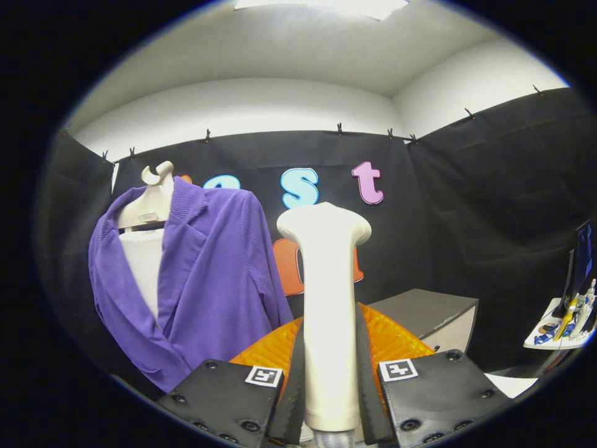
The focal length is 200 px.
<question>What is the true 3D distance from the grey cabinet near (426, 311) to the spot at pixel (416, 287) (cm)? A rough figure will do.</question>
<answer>67</answer>
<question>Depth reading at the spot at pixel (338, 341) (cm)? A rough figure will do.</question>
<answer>9</answer>
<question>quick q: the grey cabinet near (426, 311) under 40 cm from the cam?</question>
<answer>No</answer>
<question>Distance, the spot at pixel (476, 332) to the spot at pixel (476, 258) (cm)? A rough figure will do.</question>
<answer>61</answer>
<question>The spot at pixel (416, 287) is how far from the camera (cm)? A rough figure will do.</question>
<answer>107</answer>
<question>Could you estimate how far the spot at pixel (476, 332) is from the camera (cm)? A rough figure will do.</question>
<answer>75</answer>
